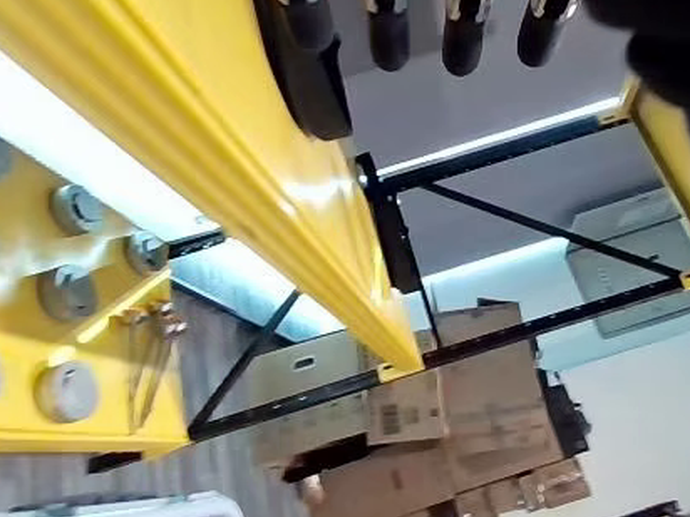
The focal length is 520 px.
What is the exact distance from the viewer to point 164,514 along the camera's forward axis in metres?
0.509

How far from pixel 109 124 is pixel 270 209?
118 mm

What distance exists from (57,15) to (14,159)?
75.5cm

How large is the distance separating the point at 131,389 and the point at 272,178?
0.758m

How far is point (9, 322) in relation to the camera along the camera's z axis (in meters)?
0.789

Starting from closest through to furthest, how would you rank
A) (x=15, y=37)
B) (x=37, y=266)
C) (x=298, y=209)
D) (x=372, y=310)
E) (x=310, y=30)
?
(x=310, y=30)
(x=15, y=37)
(x=298, y=209)
(x=372, y=310)
(x=37, y=266)

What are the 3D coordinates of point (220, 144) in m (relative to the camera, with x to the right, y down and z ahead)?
(-0.069, -0.065, 0.307)

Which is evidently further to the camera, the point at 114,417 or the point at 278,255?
the point at 114,417

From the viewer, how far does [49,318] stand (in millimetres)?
858

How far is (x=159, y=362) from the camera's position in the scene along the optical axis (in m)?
1.072

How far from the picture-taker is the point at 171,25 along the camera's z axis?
0.866 ft

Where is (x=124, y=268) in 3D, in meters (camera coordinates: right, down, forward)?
(-0.413, 0.018, 1.074)

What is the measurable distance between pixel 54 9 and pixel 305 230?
8.76 inches

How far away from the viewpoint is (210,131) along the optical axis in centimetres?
29.6

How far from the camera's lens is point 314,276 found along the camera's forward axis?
486mm

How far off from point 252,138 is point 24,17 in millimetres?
135

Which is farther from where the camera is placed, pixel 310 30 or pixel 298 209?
pixel 298 209

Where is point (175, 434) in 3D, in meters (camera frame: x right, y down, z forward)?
(-0.312, 0.329, 1.051)

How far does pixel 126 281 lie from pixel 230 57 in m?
0.803

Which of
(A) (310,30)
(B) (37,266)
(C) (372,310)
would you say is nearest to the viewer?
(A) (310,30)

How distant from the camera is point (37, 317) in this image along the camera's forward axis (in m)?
0.837

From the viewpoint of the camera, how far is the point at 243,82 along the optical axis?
0.365m

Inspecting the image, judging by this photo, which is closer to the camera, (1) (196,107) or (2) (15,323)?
(1) (196,107)
